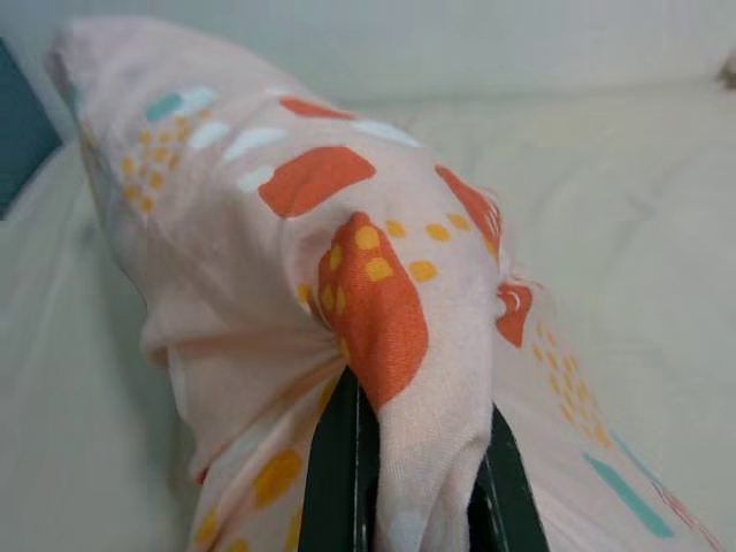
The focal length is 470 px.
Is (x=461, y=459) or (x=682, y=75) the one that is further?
(x=682, y=75)

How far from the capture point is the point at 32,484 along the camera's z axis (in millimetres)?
382

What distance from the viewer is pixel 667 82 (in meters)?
0.88

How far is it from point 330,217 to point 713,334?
0.50 m

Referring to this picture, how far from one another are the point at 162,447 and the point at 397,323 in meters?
0.39

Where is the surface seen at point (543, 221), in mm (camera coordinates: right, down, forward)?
(219, -65, 584)

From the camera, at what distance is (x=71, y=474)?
38.6 cm

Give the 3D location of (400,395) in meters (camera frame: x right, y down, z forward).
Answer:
(0.005, 0.017, 0.066)

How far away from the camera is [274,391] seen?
14.2cm

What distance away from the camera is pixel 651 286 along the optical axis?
0.51 meters

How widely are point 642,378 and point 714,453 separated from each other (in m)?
0.08

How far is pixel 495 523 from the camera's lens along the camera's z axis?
2.41 inches

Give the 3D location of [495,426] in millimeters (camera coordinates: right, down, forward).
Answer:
(19, 23, 72)

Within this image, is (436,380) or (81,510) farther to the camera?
(81,510)

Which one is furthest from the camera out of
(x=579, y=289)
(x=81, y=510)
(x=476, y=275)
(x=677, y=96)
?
(x=677, y=96)

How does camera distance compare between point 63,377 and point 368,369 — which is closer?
point 368,369

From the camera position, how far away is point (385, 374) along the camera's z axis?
68 millimetres

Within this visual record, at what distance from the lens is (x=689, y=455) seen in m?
0.38

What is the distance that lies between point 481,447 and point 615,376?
0.42m

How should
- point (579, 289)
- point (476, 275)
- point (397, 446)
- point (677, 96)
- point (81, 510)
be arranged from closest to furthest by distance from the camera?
1. point (397, 446)
2. point (476, 275)
3. point (81, 510)
4. point (579, 289)
5. point (677, 96)

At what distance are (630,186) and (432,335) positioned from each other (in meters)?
0.68

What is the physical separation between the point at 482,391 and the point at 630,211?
62.7 centimetres

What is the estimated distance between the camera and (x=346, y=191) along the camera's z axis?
0.11 meters
